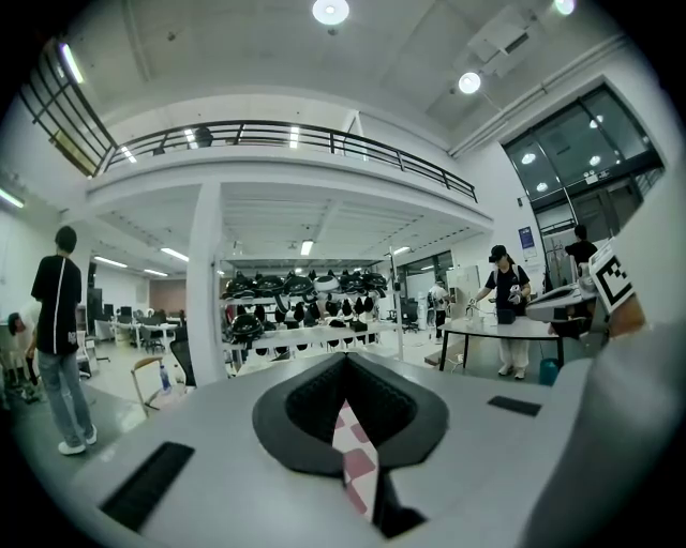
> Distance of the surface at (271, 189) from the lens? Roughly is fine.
about 163 centimetres
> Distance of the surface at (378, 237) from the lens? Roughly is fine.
about 418 centimetres
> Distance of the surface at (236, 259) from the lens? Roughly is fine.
about 141 centimetres
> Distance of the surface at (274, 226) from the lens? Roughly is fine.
about 305 centimetres
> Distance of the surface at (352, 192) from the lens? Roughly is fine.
about 184 centimetres
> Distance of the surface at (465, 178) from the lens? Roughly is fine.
about 369 centimetres
